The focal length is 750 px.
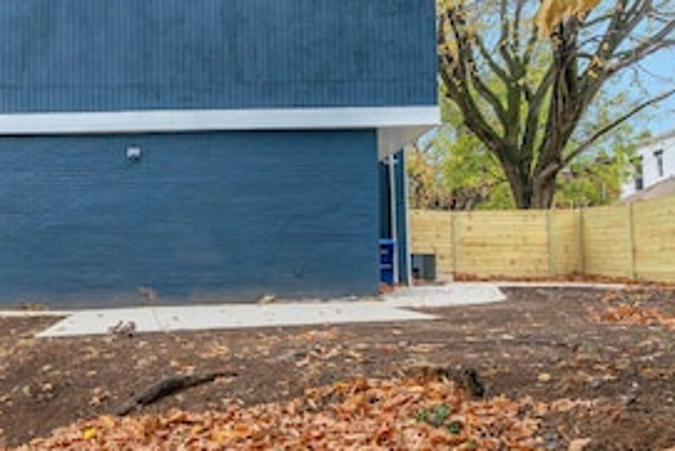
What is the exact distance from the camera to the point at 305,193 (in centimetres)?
1123

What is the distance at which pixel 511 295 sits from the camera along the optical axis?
40.6ft

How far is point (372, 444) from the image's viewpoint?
3.52 metres

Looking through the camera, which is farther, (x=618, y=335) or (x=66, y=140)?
(x=66, y=140)

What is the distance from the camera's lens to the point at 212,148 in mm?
10999

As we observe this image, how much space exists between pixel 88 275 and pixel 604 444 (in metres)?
8.64

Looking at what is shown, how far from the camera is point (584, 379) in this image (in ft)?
13.4

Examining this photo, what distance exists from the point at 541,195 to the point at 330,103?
11891 millimetres

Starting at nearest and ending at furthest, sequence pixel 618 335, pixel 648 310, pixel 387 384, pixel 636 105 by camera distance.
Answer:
pixel 387 384 → pixel 618 335 → pixel 648 310 → pixel 636 105

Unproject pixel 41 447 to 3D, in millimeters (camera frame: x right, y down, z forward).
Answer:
(-1670, 1258, 3972)

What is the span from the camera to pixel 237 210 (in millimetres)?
10984

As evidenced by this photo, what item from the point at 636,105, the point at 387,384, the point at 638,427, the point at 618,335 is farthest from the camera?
the point at 636,105

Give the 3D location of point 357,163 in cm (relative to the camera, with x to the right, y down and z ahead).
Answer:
(21, -92, 1142)

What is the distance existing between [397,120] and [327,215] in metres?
1.71

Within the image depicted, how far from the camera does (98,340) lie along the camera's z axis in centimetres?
658

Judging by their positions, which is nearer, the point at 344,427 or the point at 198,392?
the point at 344,427

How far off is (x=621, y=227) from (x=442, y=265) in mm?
4200

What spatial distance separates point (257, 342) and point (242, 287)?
4.95 meters

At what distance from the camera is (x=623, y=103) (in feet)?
79.9

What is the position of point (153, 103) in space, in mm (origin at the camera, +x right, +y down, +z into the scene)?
(-2764, -1826, 10843)

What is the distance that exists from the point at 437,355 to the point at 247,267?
6297 millimetres

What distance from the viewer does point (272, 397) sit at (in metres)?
4.30

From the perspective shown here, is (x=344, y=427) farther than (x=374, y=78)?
No
